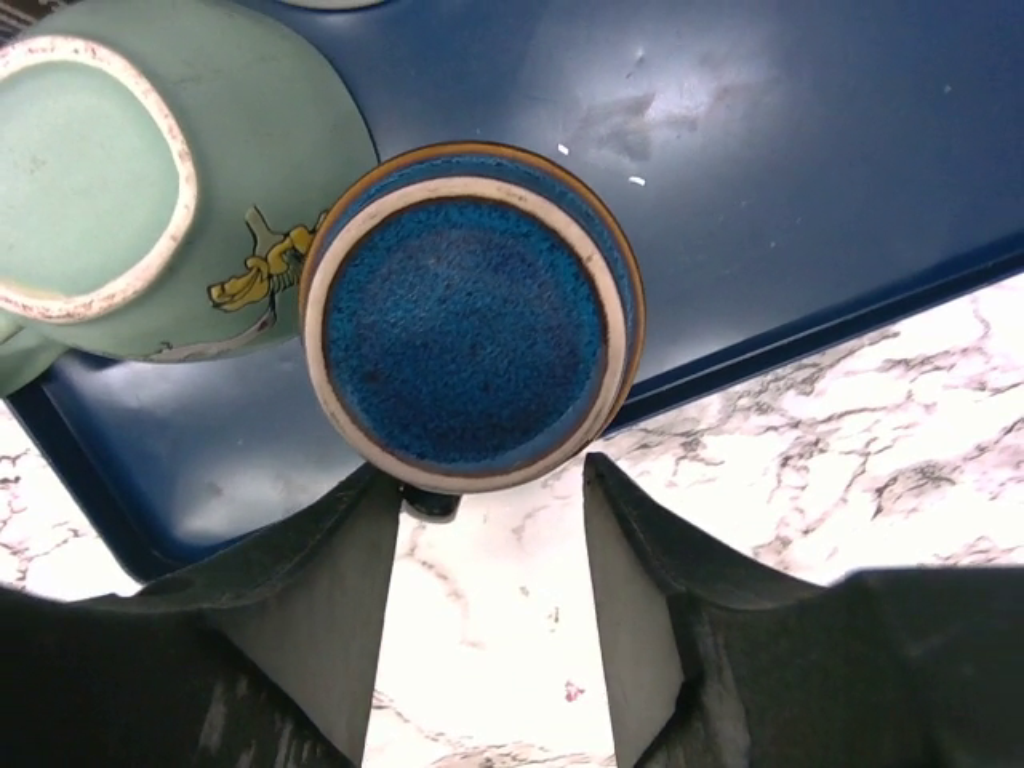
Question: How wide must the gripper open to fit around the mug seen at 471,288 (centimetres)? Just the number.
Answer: 5.6

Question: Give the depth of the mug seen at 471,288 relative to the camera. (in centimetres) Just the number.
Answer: 9.8

